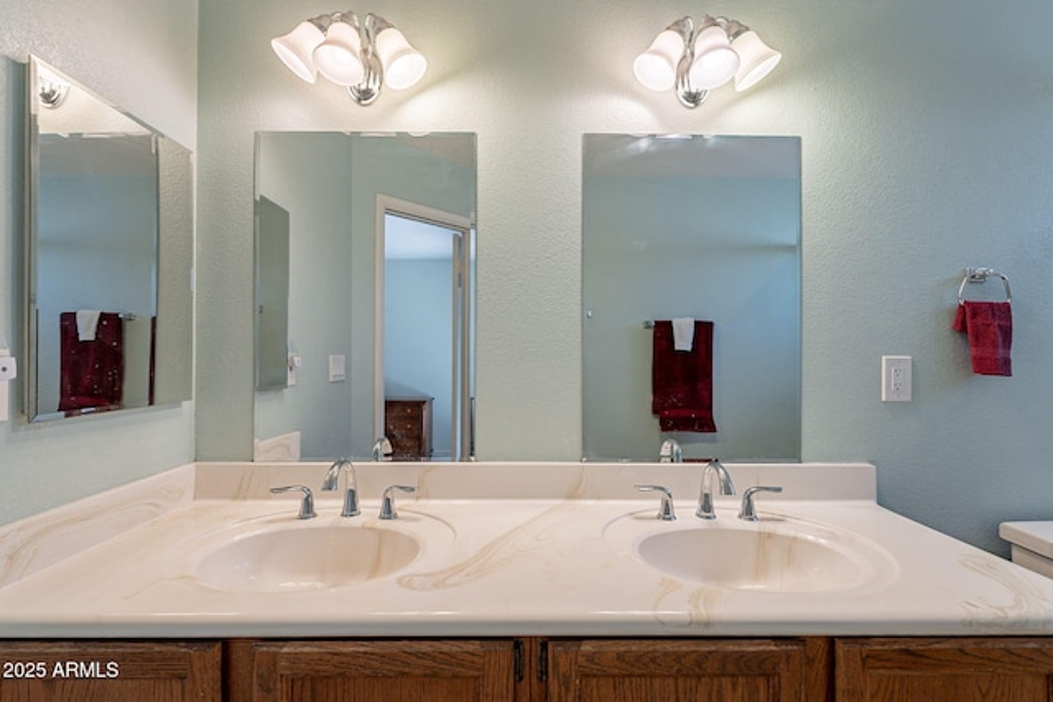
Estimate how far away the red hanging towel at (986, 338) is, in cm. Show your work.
Edge pixels: (982, 301), (982, 375)
Actual span ≈ 19.2 cm
Span in pixels = 375 − 301 = 74 px
Focal length ≈ 530 px
Distance from the camera = focal length × actual span / span in pixels = 530 × 19.2 / 74 = 137.5 cm
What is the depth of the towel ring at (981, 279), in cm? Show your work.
Edge pixels: (957, 293), (1012, 293)
Actual span ≈ 14.7 cm
Span in pixels = 1012 − 957 = 55 px
Distance from the camera = focal length × actual span / span in pixels = 530 × 14.7 / 55 = 141.7 cm
